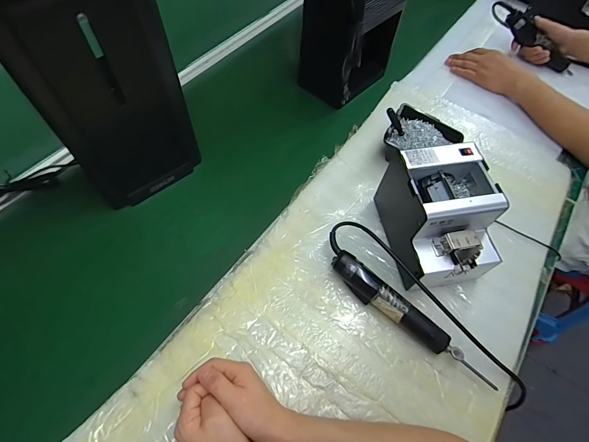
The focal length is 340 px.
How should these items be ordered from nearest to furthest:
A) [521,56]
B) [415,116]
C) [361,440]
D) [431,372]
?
1. [361,440]
2. [431,372]
3. [415,116]
4. [521,56]

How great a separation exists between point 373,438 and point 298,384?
120mm

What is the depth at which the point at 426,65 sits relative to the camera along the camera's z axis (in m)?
0.906

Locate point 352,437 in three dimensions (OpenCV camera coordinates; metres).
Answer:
(0.067, 0.251, 0.389)

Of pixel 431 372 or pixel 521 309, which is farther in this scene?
pixel 521 309

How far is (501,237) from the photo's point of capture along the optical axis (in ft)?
1.969

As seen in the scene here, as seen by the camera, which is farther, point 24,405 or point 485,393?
point 24,405

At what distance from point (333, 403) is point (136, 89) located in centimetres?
52.1

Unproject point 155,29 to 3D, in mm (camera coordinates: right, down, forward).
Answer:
(-190, -261, 457)

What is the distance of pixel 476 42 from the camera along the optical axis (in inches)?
37.46

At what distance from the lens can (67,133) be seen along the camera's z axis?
46.9 centimetres

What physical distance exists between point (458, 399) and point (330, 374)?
0.180 m

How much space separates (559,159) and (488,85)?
0.241m

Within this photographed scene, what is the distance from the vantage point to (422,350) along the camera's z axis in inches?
19.58

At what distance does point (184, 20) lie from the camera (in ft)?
3.553

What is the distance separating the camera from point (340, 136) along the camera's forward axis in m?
0.734

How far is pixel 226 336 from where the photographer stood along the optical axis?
496 millimetres

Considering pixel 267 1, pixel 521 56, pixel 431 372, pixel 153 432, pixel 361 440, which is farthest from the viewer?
pixel 267 1

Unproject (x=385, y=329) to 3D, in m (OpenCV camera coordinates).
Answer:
(0.138, 0.164, 0.511)

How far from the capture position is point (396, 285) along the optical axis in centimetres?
54.6

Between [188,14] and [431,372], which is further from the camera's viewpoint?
[188,14]

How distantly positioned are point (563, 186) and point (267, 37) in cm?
70.9

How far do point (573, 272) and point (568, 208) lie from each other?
1.231 feet
